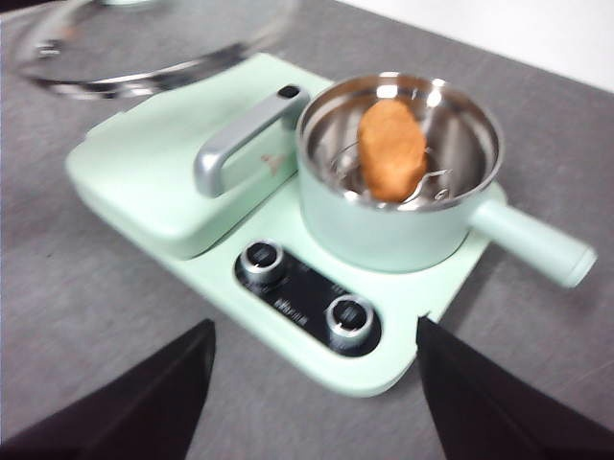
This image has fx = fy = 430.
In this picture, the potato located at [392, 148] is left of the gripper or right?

right

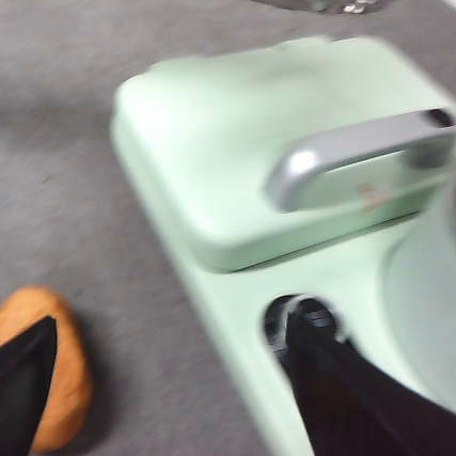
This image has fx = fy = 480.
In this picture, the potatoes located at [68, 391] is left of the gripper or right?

left

